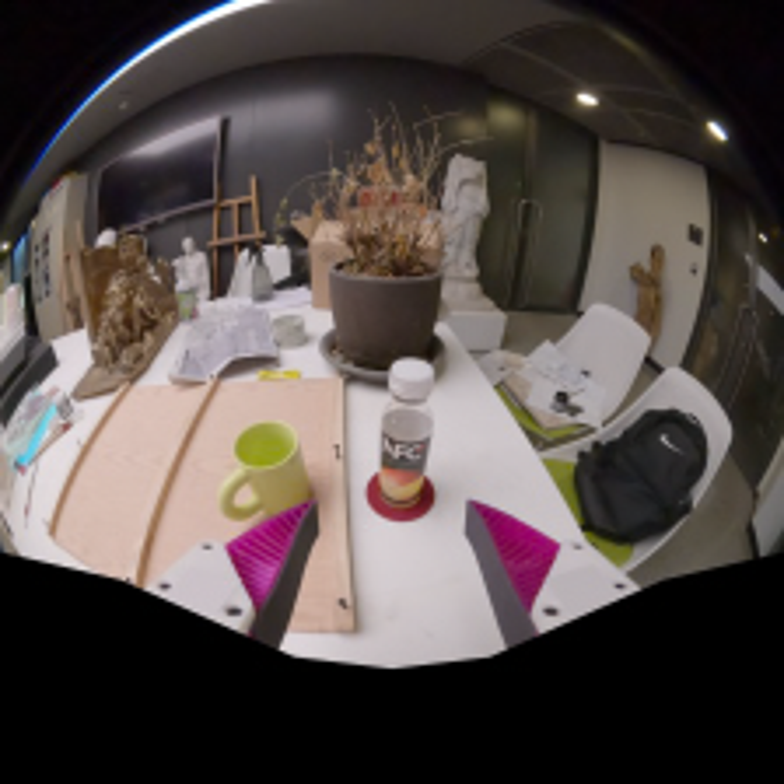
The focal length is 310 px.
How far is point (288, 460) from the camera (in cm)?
29.8
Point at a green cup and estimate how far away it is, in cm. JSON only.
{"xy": [260, 446], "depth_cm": 34.6}
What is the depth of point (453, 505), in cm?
37.0
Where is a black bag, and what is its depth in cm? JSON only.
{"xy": [635, 484], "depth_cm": 56.6}
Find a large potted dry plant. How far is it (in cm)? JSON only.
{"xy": [386, 299], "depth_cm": 50.6}
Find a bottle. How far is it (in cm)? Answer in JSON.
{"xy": [407, 421], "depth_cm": 28.2}
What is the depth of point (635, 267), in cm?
222.3
